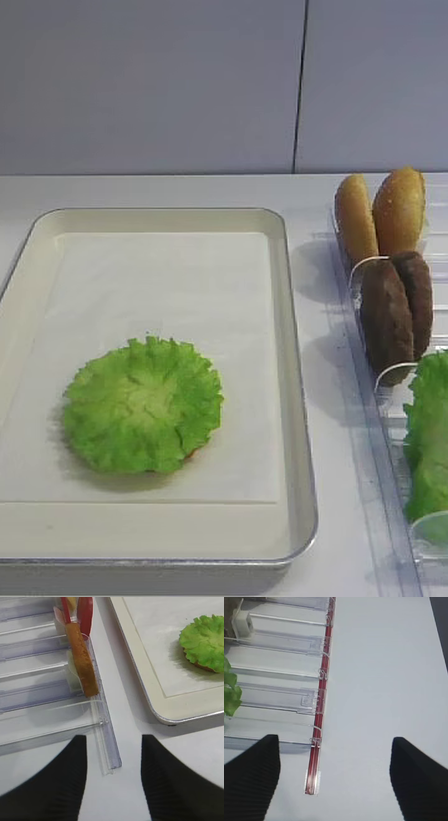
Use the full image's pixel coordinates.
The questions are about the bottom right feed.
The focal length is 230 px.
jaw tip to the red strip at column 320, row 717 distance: 19.2 centimetres
